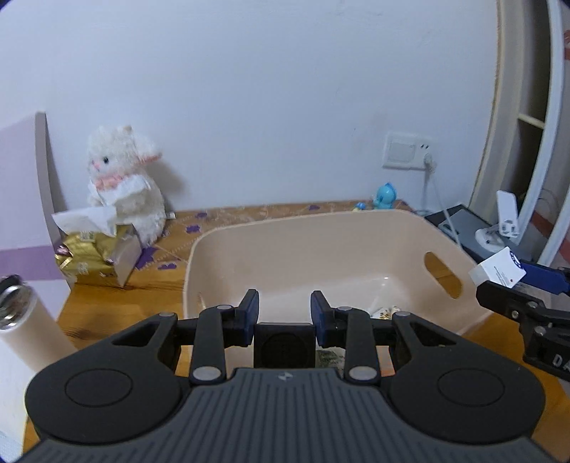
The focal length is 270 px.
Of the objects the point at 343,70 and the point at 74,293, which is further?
the point at 343,70

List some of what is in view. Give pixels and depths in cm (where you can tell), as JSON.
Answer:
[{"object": "gold tissue box", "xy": [96, 256], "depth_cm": 33.4}, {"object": "white box", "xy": [497, 271], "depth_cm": 14.4}, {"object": "blue figurine", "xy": [385, 196], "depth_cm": 55.6}, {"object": "white flask", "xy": [21, 334]}, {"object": "small black box", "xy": [284, 343], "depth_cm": 11.4}, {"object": "beige plastic bin", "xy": [321, 218], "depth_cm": 32.3}]

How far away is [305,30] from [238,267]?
1.476 ft

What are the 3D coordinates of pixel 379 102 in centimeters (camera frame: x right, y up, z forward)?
(20.6, 28.8, 51.4)

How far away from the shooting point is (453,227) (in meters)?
0.606

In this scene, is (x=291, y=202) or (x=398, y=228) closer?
(x=398, y=228)

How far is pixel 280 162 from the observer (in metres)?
0.553

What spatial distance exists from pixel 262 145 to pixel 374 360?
51.1 cm

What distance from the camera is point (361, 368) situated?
6.2 cm

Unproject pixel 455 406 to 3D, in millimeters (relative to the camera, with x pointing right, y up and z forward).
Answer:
(38, -39, 41)

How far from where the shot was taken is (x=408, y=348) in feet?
0.232

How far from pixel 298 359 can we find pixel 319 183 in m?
0.520

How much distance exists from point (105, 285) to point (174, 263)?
12.5cm

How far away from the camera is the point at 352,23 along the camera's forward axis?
1.329ft

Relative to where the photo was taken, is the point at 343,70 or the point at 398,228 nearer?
the point at 398,228

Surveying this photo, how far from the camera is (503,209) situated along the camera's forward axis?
0.487 meters

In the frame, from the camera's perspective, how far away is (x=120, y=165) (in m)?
0.377

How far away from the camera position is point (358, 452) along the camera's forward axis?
3.5cm
